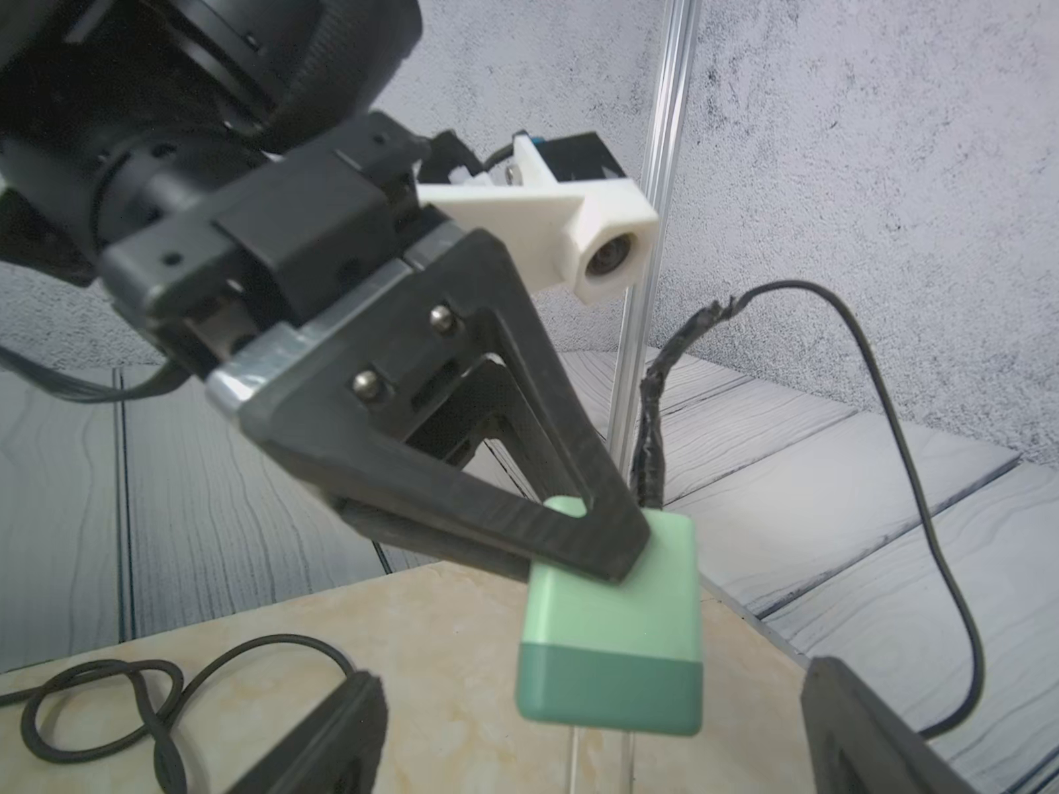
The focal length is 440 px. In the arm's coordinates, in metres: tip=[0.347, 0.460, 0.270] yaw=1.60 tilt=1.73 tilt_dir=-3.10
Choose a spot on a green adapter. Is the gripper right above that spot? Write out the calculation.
Green adapter: at (612, 640)
Going straight down, the gripper lands at: (576, 677)
Error right in the picture ≈ 0.007 m
Error up in the picture ≈ 0.003 m
Picture right, in the arm's axes = (cos(yaw), sin(yaw)) = (cos(1.60), sin(1.60)) = (-0.029, 1.000)
Picture up, in the arm's axes = (-sin(yaw), cos(yaw)) = (-1.000, -0.029)
Move = error right × picture right + error up × picture up = 0.007 × (-0.029, 1.000) + 0.003 × (-1.000, -0.029) = (-0.003, 0.007) m
New position = tip + move = (0.347, 0.460) + (-0.003, 0.007) = (0.344, 0.467) m
Length of the move = √((-0.003)² + 0.007²) = 0.008 m
Lined up (within 0.02 m)? 0.008 < 0.02, so yes
